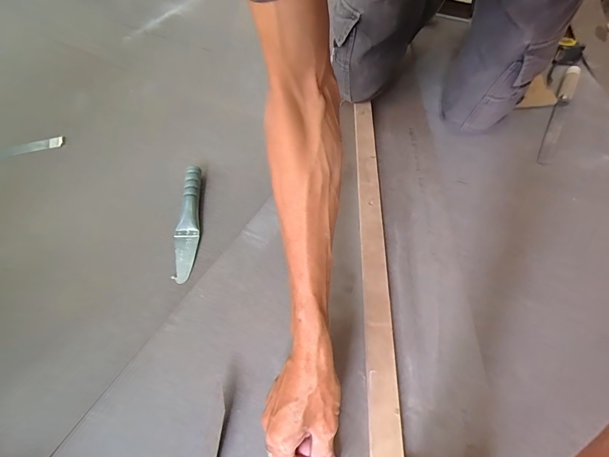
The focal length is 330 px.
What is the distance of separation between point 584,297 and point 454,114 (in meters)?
0.361

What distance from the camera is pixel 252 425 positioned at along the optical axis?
36.6 centimetres

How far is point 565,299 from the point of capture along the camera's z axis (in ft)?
1.471

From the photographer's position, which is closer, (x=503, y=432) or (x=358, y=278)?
(x=503, y=432)

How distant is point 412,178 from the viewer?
0.577 meters

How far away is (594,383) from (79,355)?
0.626m

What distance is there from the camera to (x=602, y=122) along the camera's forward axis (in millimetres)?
662

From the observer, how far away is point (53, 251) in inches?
20.34

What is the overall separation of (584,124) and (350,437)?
73.7cm

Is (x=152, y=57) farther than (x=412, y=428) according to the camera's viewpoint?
Yes

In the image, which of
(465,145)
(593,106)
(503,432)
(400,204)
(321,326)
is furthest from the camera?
(593,106)

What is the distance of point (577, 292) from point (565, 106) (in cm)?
43.7

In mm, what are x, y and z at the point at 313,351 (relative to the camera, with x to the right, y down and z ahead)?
(9, 111, 294)

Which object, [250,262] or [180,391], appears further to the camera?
[250,262]

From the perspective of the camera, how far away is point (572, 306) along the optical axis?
441 millimetres

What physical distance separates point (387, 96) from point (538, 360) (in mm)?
549

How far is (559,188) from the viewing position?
0.564 meters

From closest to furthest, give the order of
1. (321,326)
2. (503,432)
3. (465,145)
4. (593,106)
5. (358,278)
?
(321,326), (503,432), (358,278), (465,145), (593,106)

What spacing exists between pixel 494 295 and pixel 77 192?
67.0 cm

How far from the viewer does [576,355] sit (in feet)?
1.334

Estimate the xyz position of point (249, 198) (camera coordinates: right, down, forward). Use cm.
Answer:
(-9.4, -5.1, 55.8)

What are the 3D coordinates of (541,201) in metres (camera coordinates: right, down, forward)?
(0.398, -0.045, 0.544)

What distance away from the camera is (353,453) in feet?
1.133
